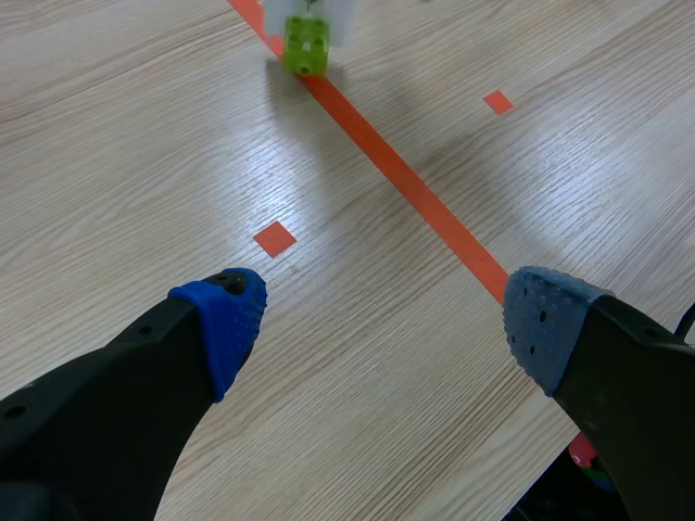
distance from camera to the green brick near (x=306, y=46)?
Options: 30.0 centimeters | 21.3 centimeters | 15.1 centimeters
30.0 centimeters
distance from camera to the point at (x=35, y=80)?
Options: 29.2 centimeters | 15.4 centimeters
29.2 centimeters
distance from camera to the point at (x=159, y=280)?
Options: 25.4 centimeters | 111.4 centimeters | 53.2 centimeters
25.4 centimeters
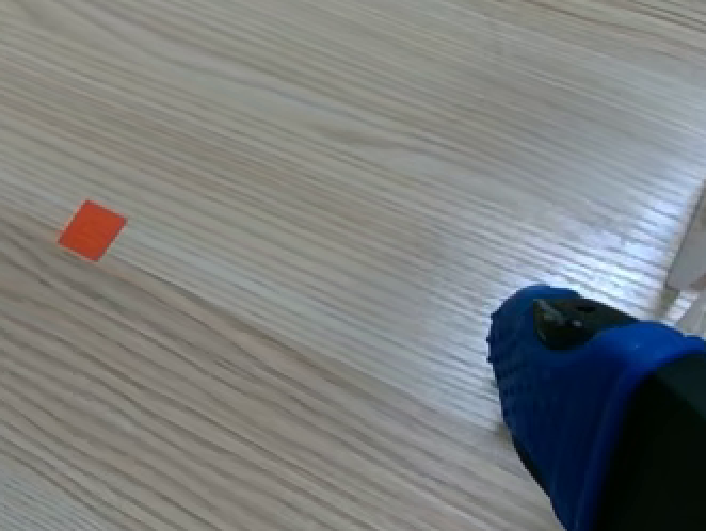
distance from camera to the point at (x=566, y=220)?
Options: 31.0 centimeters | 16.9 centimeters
31.0 centimeters
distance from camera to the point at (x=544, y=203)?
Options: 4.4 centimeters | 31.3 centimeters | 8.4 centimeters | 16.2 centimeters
31.3 centimeters
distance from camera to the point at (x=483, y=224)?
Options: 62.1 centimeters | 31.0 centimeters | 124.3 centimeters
31.0 centimeters
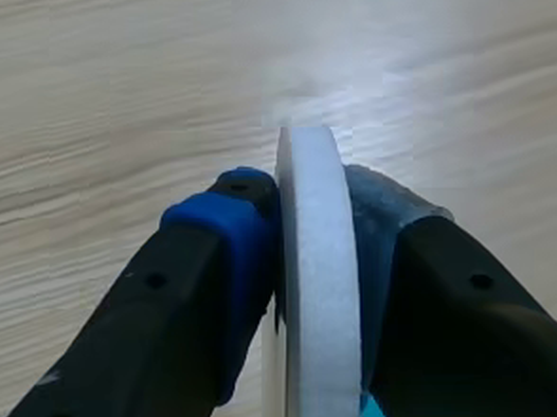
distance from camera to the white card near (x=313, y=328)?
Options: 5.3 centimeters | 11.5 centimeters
11.5 centimeters
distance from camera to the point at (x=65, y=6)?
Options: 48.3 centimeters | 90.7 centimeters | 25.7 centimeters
25.7 centimeters
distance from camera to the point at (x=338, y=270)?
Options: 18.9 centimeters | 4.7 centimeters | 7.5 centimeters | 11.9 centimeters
11.9 centimeters
